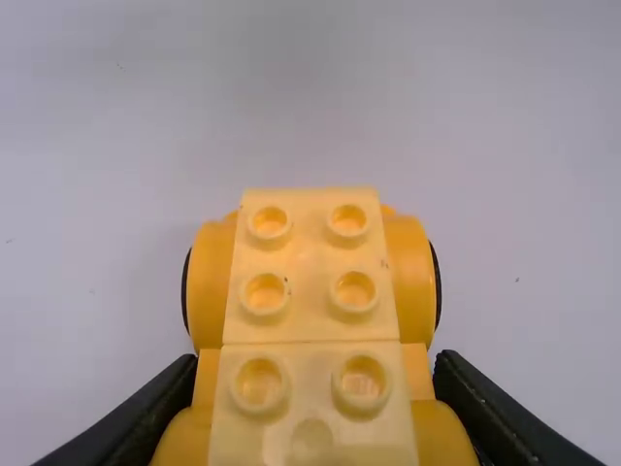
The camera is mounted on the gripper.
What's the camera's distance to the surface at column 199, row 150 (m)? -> About 0.146 meters
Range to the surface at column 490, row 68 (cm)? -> About 17.8 centimeters
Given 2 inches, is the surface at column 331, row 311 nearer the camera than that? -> No
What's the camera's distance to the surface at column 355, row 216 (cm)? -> About 8.2 centimeters
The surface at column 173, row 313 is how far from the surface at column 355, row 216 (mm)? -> About 65 millimeters
